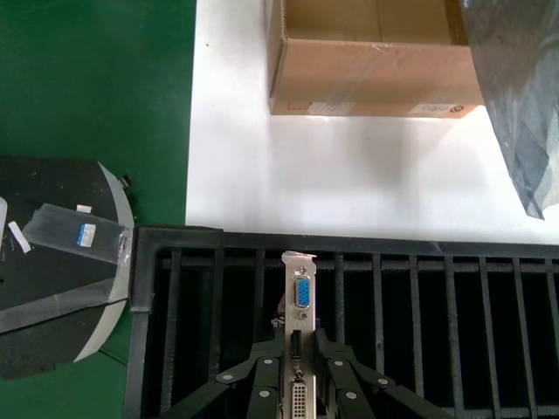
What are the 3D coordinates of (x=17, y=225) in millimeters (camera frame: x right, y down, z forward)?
(-657, 34, 840)

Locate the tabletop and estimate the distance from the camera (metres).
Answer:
(350, 183), 0.489 metres

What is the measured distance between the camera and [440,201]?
0.502m

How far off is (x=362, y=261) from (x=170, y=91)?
3.610 ft

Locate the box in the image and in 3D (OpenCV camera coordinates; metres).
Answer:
[366,79], at (0.102, -0.159, 0.410)

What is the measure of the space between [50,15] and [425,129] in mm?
1383

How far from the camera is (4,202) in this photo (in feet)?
2.772

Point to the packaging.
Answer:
[514,113]

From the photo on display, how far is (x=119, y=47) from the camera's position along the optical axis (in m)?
1.224

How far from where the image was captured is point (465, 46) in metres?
0.359

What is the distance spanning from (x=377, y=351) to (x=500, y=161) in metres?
0.382

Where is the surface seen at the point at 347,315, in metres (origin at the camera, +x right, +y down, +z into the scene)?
(0.070, 0.111, 0.366)

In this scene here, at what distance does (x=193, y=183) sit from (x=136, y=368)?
24.5 centimetres

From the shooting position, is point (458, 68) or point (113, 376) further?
point (113, 376)

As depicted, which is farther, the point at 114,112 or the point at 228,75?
the point at 114,112

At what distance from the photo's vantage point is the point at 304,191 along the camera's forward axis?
478 millimetres

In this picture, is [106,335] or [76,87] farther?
[76,87]

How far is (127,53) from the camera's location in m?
1.224

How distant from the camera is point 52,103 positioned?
3.778 feet

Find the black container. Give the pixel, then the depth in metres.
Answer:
(219,240), 0.314 metres

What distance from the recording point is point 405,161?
0.508 metres

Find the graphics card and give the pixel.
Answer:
(301, 301)
